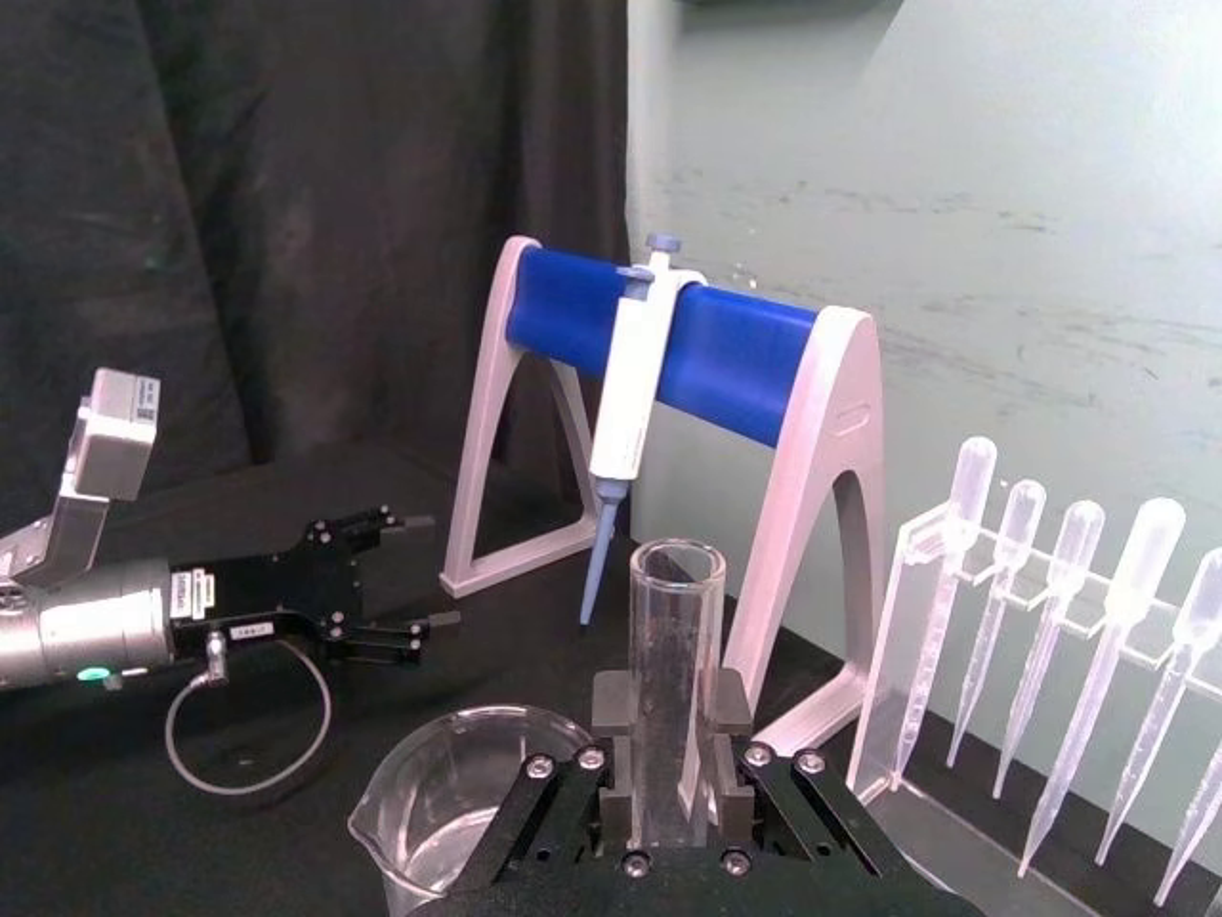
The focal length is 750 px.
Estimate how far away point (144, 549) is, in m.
0.67
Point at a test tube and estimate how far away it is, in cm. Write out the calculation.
Position in the image: (676, 721)
Edges: (632, 694), (715, 694)
Size in pixels = 715 − 632 = 83 px
Physical size ≈ 1.6 cm
Depth = focal length × physical size / size in pixels = 750 × 1.6 / 83 = 14.5 cm
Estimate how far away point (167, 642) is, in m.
0.38
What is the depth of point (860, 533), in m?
0.42
